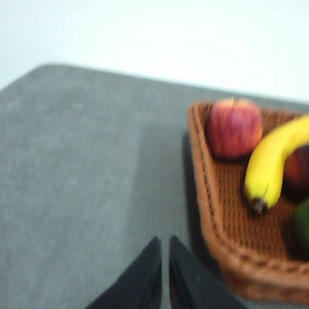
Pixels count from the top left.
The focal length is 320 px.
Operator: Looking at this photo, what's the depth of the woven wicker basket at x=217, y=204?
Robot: around 10.1 inches
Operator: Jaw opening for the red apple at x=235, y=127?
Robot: around 2.6 inches
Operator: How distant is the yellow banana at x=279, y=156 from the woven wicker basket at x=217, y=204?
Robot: around 5.5 inches
